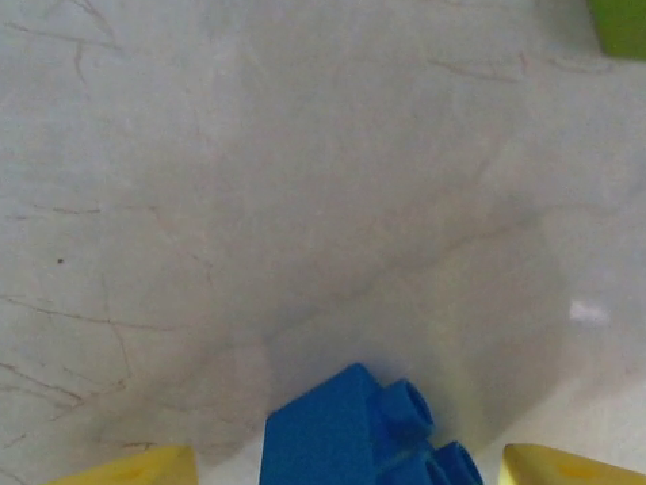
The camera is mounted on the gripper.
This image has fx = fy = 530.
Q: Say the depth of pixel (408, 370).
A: around 8.5 cm
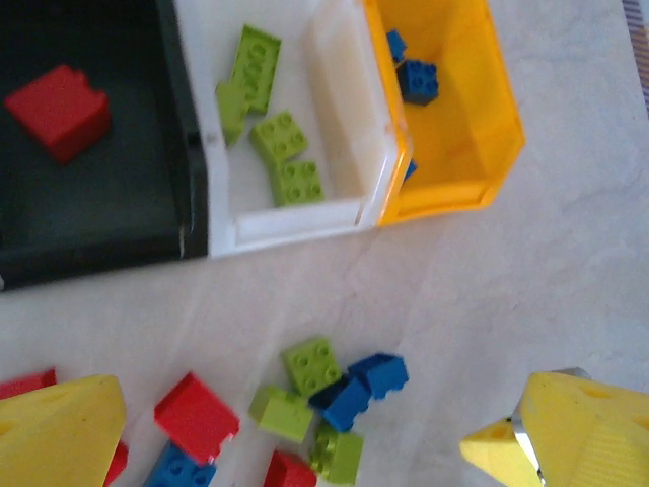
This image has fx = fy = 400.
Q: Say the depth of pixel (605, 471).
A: around 6.8 cm
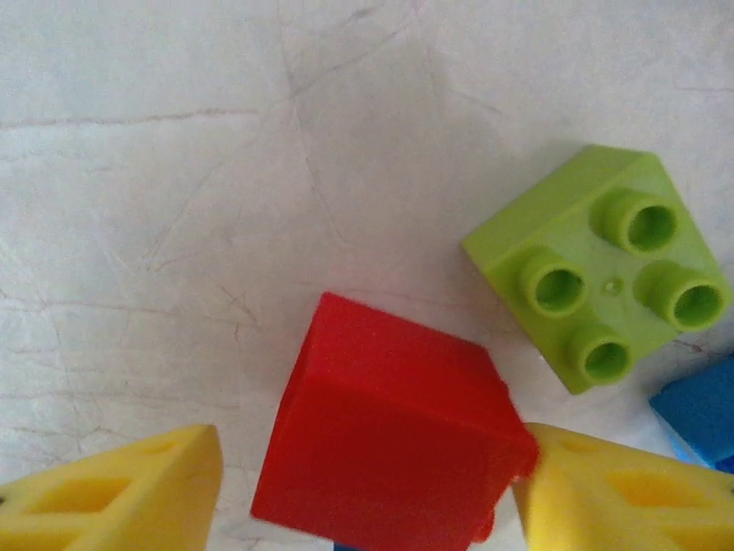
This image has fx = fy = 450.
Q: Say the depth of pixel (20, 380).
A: around 10.3 cm
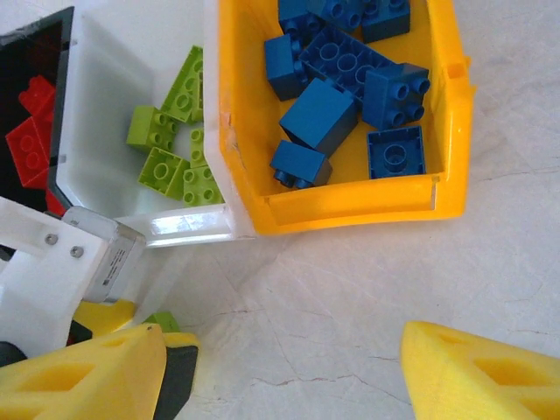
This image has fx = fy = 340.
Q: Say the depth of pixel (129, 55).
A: around 28.7 cm
